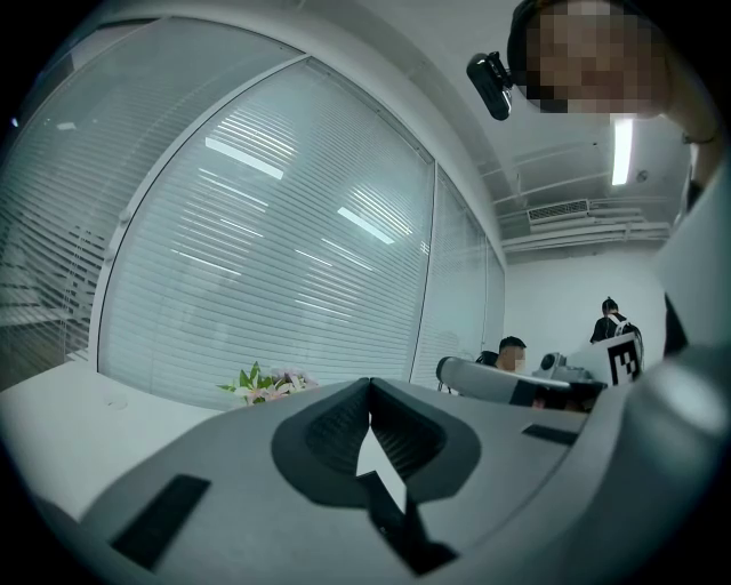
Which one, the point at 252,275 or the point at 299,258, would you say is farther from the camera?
the point at 299,258

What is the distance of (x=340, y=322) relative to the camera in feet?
1.814

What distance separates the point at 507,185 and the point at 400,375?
2.680 meters

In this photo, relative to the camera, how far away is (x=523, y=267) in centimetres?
202.0

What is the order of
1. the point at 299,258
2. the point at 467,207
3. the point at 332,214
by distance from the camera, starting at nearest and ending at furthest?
the point at 299,258
the point at 332,214
the point at 467,207

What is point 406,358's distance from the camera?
73.6cm

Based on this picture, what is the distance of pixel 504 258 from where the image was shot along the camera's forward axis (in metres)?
2.135

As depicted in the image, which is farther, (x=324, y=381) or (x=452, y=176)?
(x=452, y=176)

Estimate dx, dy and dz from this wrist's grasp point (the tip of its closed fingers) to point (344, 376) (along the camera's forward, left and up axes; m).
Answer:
(0.442, 0.087, -0.232)

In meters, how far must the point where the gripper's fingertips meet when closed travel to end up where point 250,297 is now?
0.418

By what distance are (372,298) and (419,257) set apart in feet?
1.184

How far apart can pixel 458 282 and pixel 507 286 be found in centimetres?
178.8

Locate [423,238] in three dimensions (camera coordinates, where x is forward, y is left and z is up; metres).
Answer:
(0.856, -0.292, 0.289)

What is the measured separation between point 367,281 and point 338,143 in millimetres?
578

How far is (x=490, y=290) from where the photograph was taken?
157.9 centimetres

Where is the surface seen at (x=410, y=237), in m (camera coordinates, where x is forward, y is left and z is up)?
(0.788, -0.206, 0.269)

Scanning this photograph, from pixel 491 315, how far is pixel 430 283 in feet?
4.128

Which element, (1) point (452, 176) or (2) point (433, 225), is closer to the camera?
(2) point (433, 225)

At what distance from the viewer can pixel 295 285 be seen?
46.7 centimetres

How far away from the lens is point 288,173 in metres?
0.447

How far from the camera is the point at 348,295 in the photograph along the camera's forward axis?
1.884 ft

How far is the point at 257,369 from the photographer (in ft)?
1.043

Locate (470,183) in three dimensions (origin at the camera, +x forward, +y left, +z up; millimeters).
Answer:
(1395, -1021, 1096)

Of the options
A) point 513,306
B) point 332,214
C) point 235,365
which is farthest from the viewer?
point 513,306

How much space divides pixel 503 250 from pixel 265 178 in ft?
9.483

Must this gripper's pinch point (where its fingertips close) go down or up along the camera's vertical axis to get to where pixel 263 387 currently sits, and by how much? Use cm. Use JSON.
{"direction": "down", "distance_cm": 12.3}

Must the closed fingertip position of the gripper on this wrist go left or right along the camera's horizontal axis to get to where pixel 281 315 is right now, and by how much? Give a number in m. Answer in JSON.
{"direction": "left", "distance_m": 0.243}
